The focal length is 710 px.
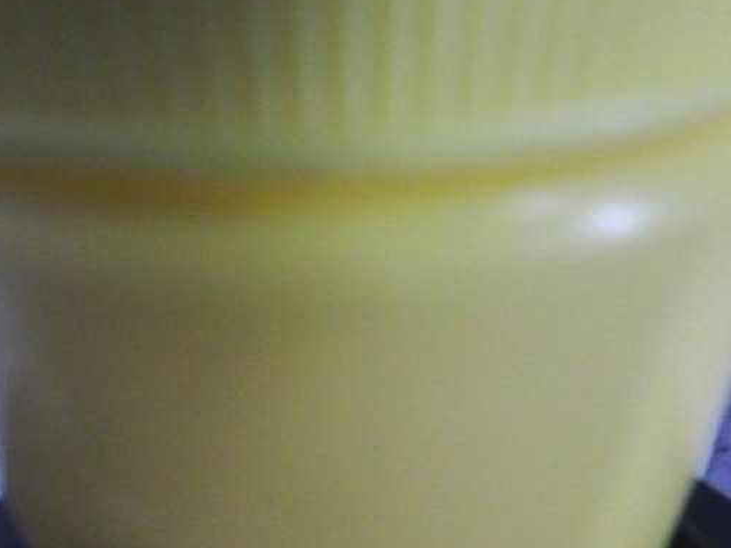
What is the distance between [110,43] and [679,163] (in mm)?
192

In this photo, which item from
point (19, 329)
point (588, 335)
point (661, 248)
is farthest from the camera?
point (661, 248)

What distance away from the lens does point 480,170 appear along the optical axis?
154mm

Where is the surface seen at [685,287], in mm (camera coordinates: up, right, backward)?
(-4, 105, -240)

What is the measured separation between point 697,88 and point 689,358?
9.1 centimetres

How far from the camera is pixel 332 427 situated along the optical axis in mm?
76

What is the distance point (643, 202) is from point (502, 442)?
0.524 feet

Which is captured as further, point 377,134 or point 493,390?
point 377,134

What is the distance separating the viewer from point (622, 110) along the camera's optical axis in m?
0.207

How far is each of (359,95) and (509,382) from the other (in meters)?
0.059

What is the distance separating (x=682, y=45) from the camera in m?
0.214

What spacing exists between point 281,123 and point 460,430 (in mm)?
73

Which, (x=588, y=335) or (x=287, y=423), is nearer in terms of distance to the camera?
(x=287, y=423)

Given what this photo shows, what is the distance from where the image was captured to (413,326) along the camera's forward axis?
104 millimetres

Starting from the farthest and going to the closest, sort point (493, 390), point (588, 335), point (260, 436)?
point (588, 335)
point (493, 390)
point (260, 436)

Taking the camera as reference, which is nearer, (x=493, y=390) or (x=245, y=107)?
(x=493, y=390)

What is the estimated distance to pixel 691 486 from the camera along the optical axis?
7.8 centimetres

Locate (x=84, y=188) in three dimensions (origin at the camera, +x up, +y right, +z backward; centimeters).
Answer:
(1.7, -5.5, -13.6)

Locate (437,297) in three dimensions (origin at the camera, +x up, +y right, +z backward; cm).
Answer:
(-0.4, 1.1, -11.3)

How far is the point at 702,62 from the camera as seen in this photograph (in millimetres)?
232

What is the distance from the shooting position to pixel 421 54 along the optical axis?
13.6 centimetres

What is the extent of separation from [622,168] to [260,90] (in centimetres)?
12.5

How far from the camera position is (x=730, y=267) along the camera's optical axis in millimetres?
285
